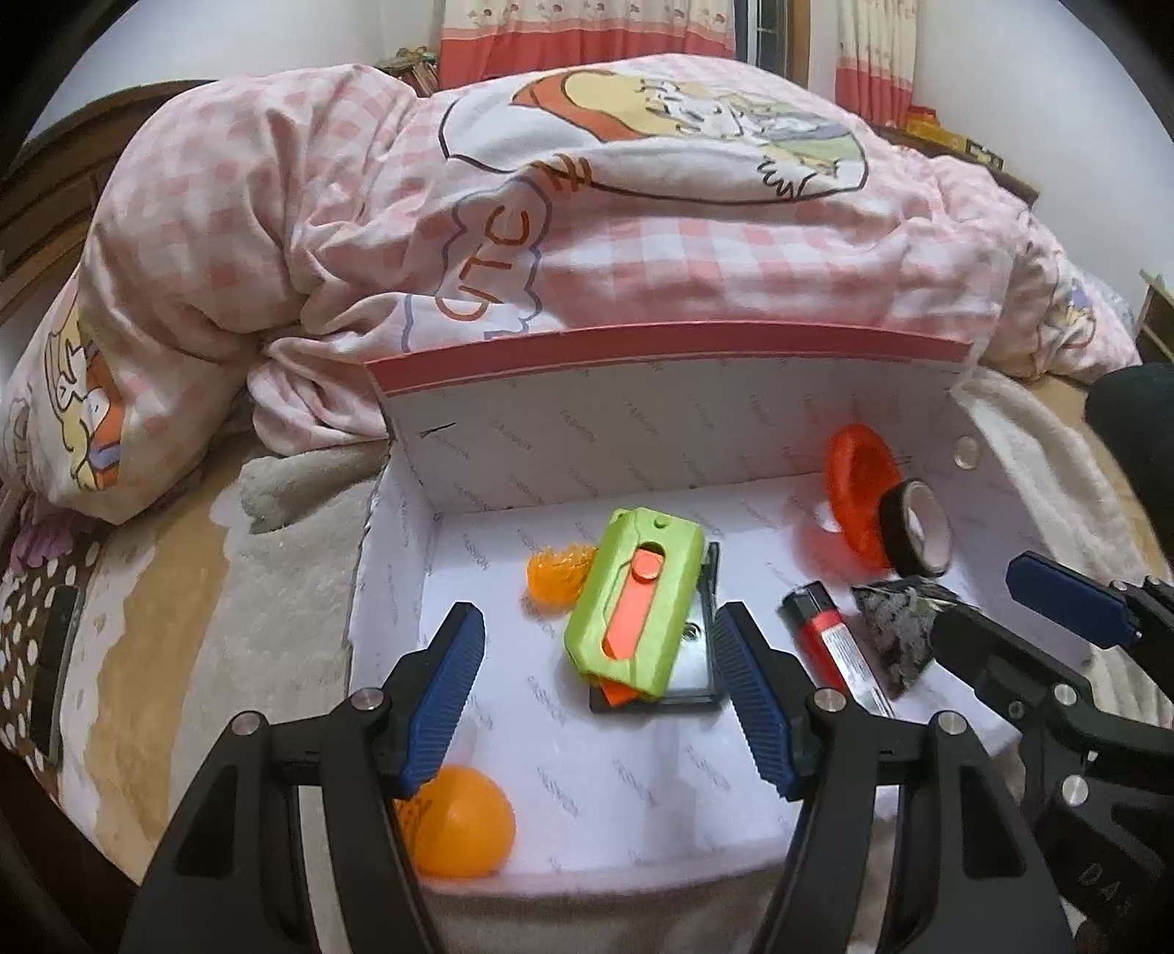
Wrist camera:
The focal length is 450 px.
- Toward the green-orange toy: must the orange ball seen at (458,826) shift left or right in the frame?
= right
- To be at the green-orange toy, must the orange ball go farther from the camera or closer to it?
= farther
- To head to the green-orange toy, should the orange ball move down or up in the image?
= up
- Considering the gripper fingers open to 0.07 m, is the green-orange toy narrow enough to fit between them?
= Yep.
